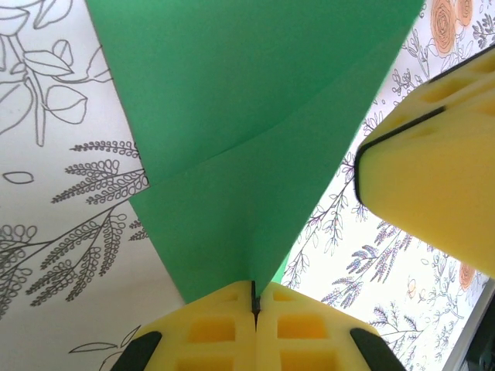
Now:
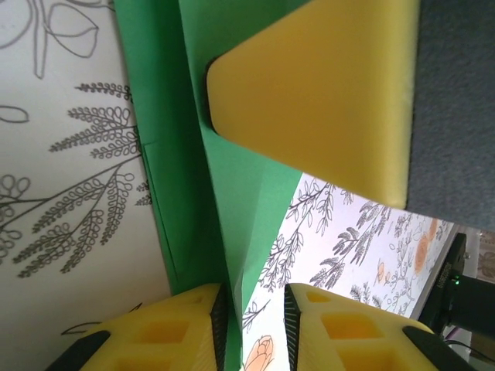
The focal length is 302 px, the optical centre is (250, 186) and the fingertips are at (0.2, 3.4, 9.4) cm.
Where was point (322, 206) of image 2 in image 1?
[330, 226]
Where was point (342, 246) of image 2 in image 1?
[358, 264]
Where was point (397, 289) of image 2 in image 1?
[438, 307]
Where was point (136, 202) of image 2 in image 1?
[130, 237]
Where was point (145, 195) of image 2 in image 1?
[137, 231]
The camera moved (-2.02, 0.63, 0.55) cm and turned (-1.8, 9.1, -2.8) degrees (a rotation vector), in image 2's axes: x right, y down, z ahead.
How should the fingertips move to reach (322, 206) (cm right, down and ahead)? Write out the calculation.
Same point in image 1: (330, 226)
Lens distortion: small
Corrected for the turn = (330, 226) rotated by (1.8, -9.1, 2.8) degrees = (278, 218)
Shift in x = 278 − 322 = -44 px
Pixels from centre = 278 − 250 = 28 px
Depth = (focal length × move right − pixels from centre × move ahead) ÷ shift = (302 × (-2.02) − 28 × 0.55) ÷ (-44) = (-610.04 − 15.4) ÷ (-44) = -625.44 ÷ (-44) = 14.2 cm
Right of the camera = (x − centre x) × depth ÷ focal length = (322 − 250) × 14.2 ÷ 302 = 3.4 cm
Down from the camera = (y − centre y) × depth ÷ focal length = (206 − 186) × 14.2 ÷ 302 = 0.9 cm
From the fingertips = (right, down, depth) − fingertips = (3.4, 0.9, 14.2) − (0.2, 3.4, 9.4) = (3.2, -2.5, 4.8) cm
Between the fingers? no
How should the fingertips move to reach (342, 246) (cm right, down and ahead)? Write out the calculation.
Same point in image 1: (358, 264)
Lens distortion: small
Corrected for the turn = (358, 264) rotated by (1.8, -9.1, 2.8) degrees = (302, 255)
Shift in x = 302 − 342 = -40 px
Pixels from centre = 302 − 250 = 52 px
Depth = (focal length × move right − pixels from centre × move ahead) ÷ shift = (302 × (-2.02) − 52 × 0.55) ÷ (-40) = (-610.04 − 28.6) ÷ (-40) = -638.64 ÷ (-40) = 16.0 cm
Right of the camera = (x − centre x) × depth ÷ focal length = (342 − 250) × 16.0 ÷ 302 = 4.9 cm
Down from the camera = (y − centre y) × depth ÷ focal length = (246 − 186) × 16.0 ÷ 302 = 3.2 cm
From the fingertips = (right, down, depth) − fingertips = (4.9, 3.2, 16.0) − (0.2, 3.4, 9.4) = (4.7, -0.2, 6.6) cm
Between the fingers? no
